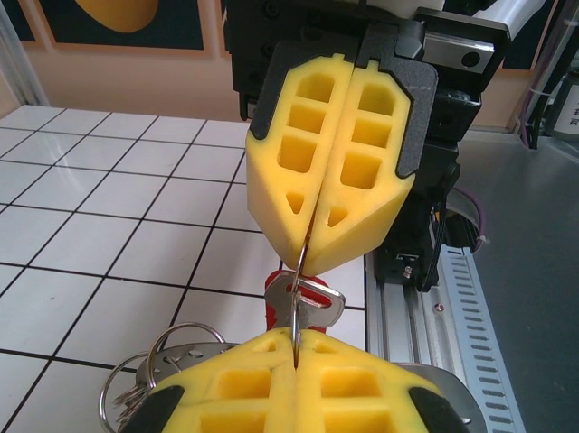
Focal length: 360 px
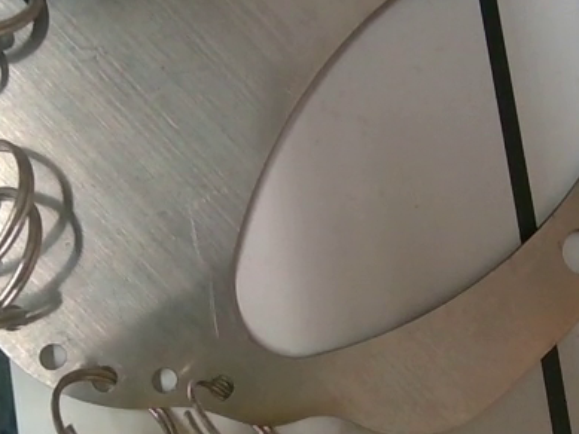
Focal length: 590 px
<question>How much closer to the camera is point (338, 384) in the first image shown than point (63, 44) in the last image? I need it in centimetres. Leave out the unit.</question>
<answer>3.1</answer>
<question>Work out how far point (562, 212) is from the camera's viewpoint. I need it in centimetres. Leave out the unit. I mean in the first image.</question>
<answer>50.5</answer>
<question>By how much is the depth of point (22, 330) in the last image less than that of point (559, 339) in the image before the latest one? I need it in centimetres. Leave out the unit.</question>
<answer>26.7</answer>
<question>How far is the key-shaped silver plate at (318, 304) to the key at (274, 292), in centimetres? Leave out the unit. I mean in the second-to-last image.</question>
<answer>1.5</answer>
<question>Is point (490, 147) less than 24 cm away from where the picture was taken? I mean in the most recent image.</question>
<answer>Yes.</answer>
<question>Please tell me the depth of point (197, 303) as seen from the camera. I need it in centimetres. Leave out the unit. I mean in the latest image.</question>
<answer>10.1</answer>
